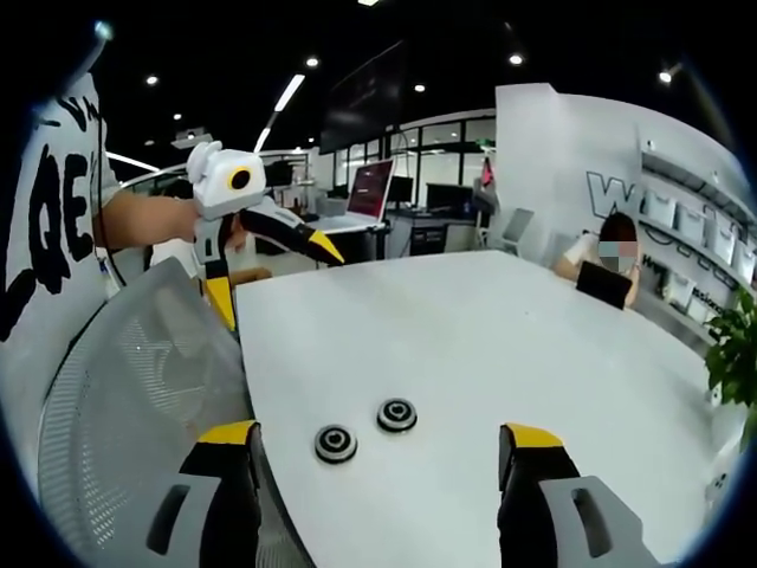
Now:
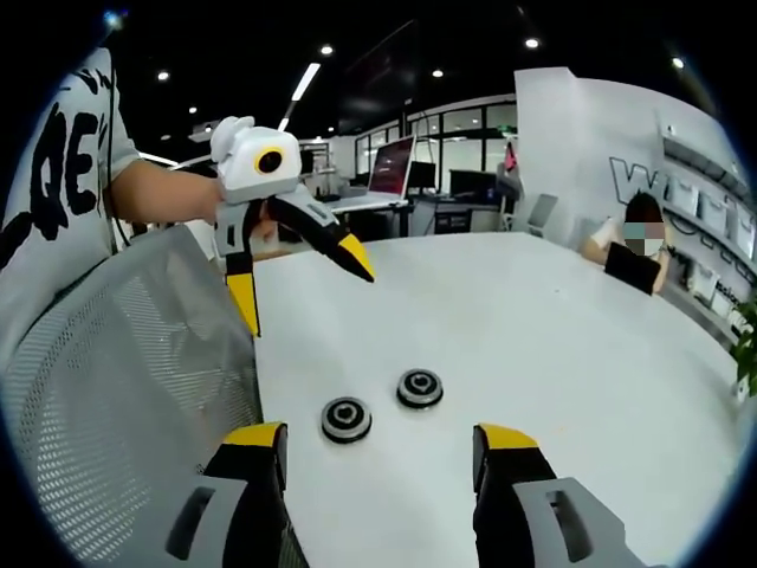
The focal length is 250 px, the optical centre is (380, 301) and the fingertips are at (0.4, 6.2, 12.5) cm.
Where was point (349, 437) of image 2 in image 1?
[339, 458]
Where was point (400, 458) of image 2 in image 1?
[383, 475]
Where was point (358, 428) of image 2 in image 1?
[346, 451]
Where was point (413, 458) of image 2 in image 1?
[394, 475]
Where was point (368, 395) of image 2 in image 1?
[352, 421]
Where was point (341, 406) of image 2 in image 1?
[331, 433]
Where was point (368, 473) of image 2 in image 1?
[357, 492]
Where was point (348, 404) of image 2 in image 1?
[337, 431]
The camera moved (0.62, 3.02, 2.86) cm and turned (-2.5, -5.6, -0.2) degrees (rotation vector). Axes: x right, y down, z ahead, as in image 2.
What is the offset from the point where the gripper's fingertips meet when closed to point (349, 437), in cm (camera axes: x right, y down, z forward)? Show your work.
Same point in image 1: (339, 458)
Lens distortion: too large to triangulate
Estimated depth ≈ 17.8 cm
Right of the camera ≈ -2.5 cm
Down from the camera ≈ 10.8 cm
From the fingertips = (right, down, depth) - fingertips = (-2.5, 10.8, 17.8) - (0.4, 6.2, 12.5) = (-2.9, 4.6, 5.3) cm
If I closed now, would that point be between the fingertips? no
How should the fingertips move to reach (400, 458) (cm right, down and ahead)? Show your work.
Same point in image 1: (383, 475)
Lens distortion: too large to triangulate
Estimated depth ≈ 17.5 cm
Right of the camera ≈ 1.6 cm
Down from the camera ≈ 12.8 cm
From the fingertips = (right, down, depth) - fingertips = (1.6, 12.8, 17.5) - (0.4, 6.2, 12.5) = (1.2, 6.6, 5.0) cm
If I closed now, would that point be between the fingertips? no
